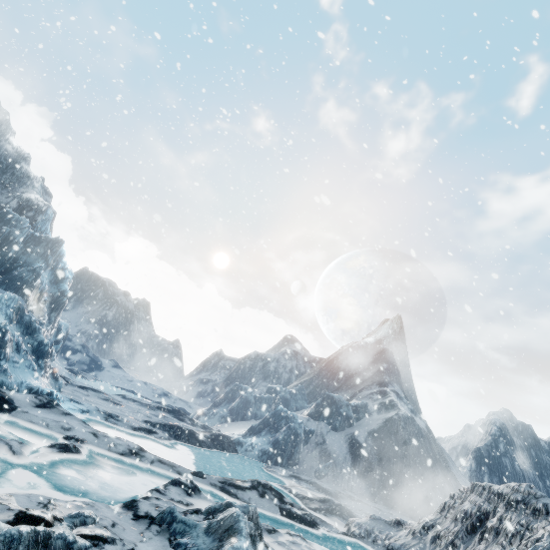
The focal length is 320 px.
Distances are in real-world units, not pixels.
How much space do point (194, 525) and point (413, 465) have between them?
3679cm

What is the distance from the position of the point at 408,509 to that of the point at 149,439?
2784cm

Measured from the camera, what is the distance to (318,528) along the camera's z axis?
53.3 feet

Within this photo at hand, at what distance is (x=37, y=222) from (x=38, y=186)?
339 inches

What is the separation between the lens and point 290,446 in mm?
37163

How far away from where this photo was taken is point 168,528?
8.61 metres

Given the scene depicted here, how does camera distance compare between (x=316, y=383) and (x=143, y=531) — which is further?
(x=316, y=383)

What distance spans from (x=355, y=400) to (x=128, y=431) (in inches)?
1495

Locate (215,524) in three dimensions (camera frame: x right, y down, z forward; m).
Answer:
(-1.62, 6.65, 8.81)

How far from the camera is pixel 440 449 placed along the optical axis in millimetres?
46439

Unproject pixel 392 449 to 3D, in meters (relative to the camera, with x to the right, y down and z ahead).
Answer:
(13.70, 20.33, 38.87)

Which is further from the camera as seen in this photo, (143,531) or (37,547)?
(143,531)

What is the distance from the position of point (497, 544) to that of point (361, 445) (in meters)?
25.8

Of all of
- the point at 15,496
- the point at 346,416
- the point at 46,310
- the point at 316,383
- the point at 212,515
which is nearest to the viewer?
the point at 15,496

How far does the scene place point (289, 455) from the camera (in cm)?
3634

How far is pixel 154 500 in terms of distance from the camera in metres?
10.5

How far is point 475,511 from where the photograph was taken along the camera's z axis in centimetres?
1699

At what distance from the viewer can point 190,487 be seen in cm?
1336

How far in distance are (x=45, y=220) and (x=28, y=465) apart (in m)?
39.7

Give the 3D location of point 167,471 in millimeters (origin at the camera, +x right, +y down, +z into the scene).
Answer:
(-5134, 9295, 15422)

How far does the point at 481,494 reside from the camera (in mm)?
17653

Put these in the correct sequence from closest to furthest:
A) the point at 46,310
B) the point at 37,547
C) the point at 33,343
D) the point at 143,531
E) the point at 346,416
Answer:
the point at 37,547
the point at 143,531
the point at 33,343
the point at 46,310
the point at 346,416

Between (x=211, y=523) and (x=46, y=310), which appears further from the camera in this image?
(x=46, y=310)
